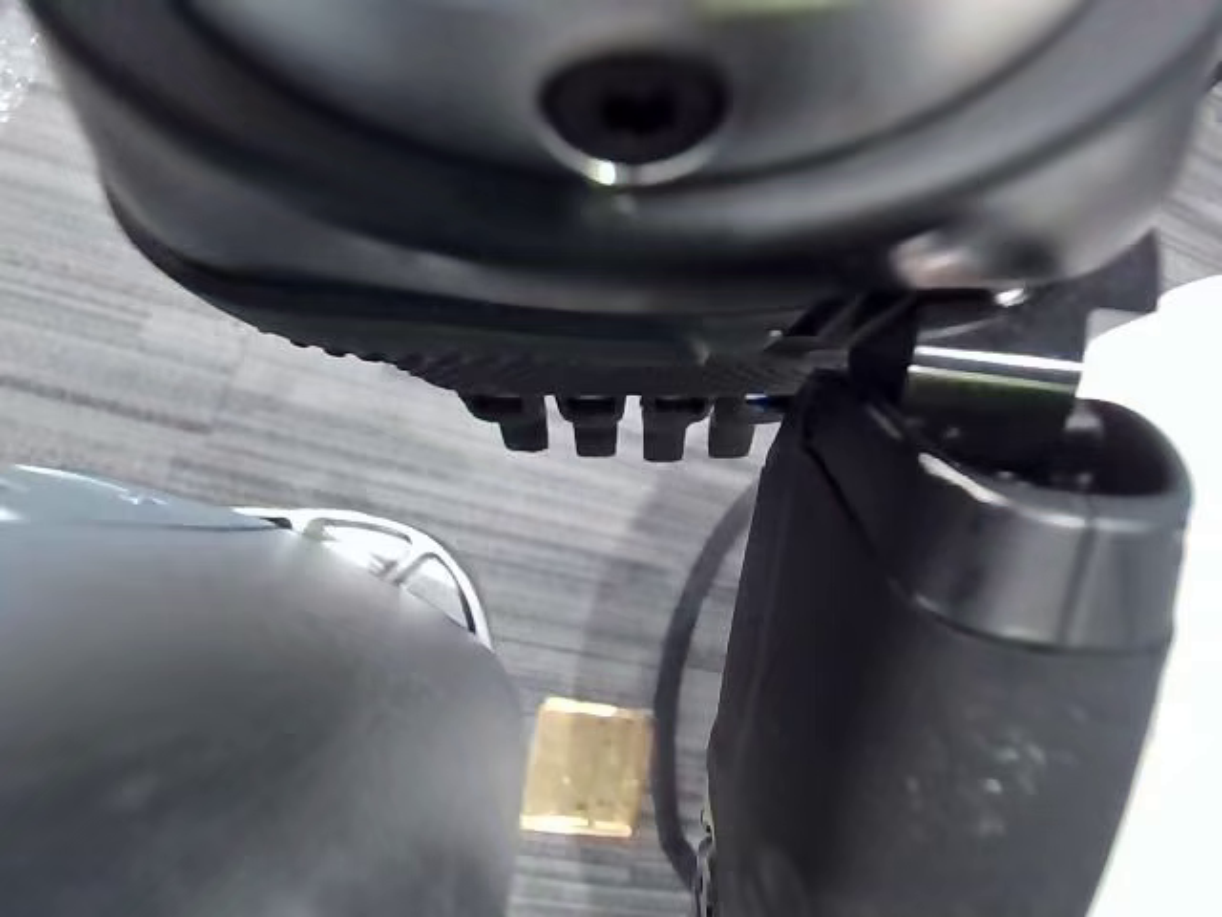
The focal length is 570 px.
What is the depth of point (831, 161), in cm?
4.2
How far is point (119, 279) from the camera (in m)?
0.517
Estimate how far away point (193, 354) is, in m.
0.528
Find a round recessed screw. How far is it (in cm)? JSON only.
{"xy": [631, 96], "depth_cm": 4.0}
